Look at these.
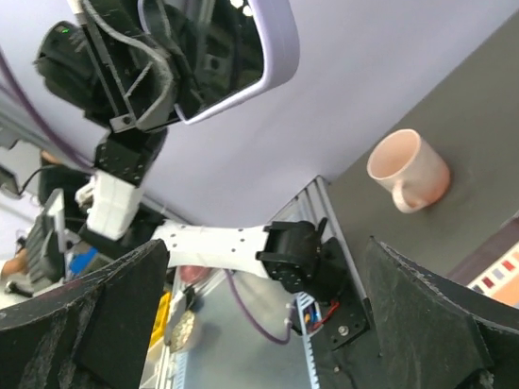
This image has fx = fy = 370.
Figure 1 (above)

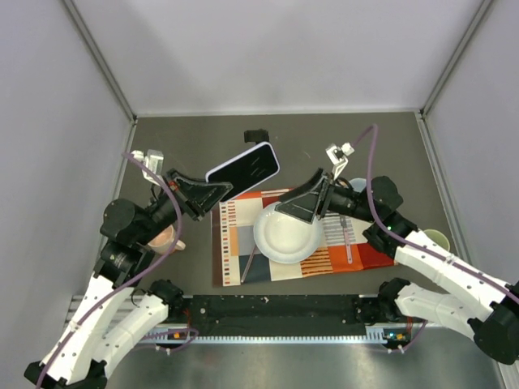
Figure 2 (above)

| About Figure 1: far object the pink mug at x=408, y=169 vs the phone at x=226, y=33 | pink mug |
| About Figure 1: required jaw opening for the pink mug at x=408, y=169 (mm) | 119 |
